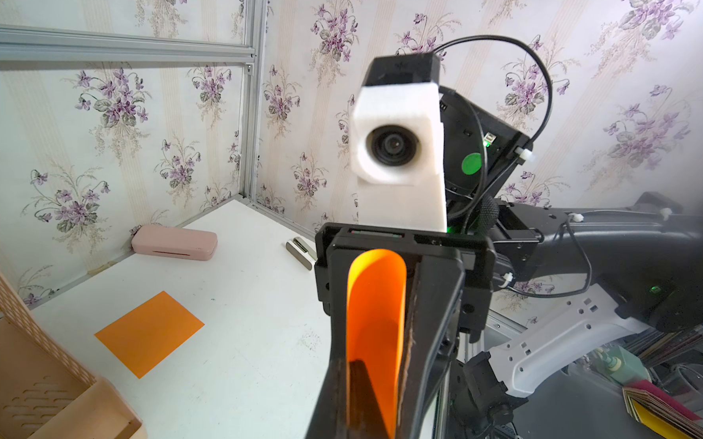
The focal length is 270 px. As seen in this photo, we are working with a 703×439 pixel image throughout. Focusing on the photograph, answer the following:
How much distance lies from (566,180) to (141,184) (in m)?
0.936

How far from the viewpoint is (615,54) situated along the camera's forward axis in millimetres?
482

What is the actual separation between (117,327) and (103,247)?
19.0 centimetres

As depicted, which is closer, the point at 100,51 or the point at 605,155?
the point at 100,51

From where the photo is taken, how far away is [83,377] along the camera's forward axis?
1.199 feet

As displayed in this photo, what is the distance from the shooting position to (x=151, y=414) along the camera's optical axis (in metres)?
0.388

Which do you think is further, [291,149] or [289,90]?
[291,149]

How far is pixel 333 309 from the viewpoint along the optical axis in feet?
0.414

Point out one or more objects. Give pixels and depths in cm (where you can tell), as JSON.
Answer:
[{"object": "paper", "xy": [375, 316]}, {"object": "pink case", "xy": [173, 241], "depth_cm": 61.1}]

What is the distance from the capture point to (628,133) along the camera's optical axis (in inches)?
20.23

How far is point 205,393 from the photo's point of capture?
0.427 meters

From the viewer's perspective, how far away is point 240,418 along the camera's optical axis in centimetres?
41.5

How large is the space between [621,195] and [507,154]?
579mm

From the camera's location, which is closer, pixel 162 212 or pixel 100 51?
pixel 100 51

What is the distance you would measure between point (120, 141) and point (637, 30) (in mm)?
961

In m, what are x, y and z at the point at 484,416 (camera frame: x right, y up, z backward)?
(0.228, -0.318, -0.454)

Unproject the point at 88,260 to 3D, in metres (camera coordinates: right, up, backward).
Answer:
(-0.540, -0.079, -0.540)

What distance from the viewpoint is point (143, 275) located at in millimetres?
555
